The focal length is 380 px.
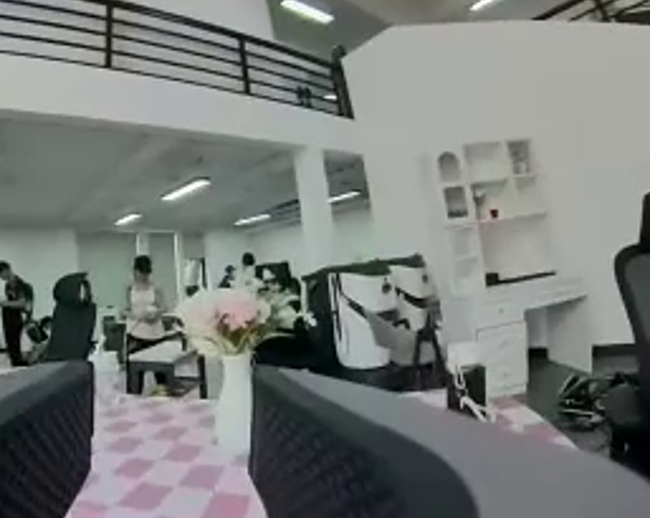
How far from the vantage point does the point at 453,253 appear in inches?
131.28

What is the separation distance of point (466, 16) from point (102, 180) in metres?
6.729

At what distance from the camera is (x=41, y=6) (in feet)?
6.950

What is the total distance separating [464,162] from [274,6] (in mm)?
3374

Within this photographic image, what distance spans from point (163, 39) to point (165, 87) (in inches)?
28.01

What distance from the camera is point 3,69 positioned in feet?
5.924

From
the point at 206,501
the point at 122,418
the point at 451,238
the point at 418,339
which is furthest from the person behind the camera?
the point at 451,238

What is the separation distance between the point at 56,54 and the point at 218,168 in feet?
8.169

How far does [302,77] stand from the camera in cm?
441.4

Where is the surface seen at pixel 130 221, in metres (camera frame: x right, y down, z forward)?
(-2.947, -0.529, 5.324)

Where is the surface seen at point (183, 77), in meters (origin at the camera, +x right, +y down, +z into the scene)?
(-1.267, -1.741, 3.189)

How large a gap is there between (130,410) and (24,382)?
3.468ft

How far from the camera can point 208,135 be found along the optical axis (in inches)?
124.63

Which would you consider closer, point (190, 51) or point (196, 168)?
point (190, 51)

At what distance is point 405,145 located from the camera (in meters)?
4.067

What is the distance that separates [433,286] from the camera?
11.917ft

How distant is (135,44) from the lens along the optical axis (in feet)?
9.223

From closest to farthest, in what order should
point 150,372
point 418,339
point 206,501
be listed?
1. point 206,501
2. point 418,339
3. point 150,372

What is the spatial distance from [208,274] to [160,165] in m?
2.586

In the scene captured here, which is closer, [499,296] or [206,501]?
[206,501]

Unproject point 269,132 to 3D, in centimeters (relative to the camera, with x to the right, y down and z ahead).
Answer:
(-50.3, -124.2, 364.4)

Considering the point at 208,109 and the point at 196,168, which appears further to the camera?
the point at 196,168

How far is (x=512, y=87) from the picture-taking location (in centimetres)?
336.1
